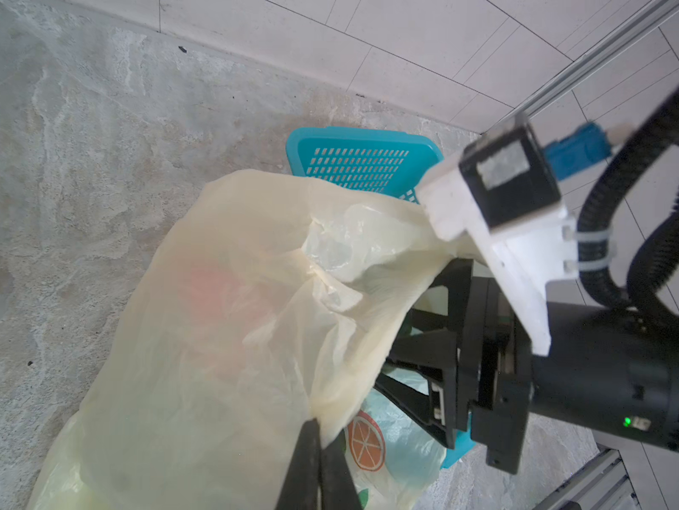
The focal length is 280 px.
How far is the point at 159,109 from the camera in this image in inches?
13.15

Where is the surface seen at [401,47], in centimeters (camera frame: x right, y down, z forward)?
(10.5, -33.8, 51.6)

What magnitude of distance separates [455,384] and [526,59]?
0.706m

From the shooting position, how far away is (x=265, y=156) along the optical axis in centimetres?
39.3

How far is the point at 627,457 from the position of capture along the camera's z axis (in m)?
0.616

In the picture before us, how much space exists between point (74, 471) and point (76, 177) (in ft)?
0.808

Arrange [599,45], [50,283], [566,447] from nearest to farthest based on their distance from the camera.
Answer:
[50,283] < [566,447] < [599,45]

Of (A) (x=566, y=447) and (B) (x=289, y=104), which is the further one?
(A) (x=566, y=447)

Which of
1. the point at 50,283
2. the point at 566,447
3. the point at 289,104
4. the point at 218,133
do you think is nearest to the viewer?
the point at 50,283

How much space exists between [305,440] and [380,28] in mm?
562

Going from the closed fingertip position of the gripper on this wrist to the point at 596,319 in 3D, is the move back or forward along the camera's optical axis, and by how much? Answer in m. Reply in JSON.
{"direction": "forward", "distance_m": 0.055}

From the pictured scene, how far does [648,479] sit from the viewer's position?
0.594 metres

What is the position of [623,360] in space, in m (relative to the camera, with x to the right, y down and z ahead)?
(0.128, 0.045, 0.137)

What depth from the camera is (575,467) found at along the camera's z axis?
0.550m

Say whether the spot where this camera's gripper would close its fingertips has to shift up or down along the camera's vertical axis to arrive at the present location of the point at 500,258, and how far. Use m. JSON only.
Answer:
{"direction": "up", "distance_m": 0.052}

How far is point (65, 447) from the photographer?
7.83 inches

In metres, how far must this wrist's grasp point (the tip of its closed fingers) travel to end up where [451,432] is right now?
0.105

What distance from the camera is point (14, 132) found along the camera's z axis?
0.823 feet

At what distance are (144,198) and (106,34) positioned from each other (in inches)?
8.21

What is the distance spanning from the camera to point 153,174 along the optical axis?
0.306m

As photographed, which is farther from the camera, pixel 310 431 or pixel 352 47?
pixel 352 47

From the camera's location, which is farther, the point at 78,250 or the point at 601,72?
the point at 601,72

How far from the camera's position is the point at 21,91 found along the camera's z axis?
26.4cm

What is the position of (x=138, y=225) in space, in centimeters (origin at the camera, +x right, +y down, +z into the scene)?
(-21.1, -2.9, 28.2)

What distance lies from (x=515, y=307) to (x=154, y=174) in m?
0.352

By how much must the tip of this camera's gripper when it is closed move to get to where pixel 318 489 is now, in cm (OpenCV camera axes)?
(0.3, -0.3, -3.0)

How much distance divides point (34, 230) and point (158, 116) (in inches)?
6.85
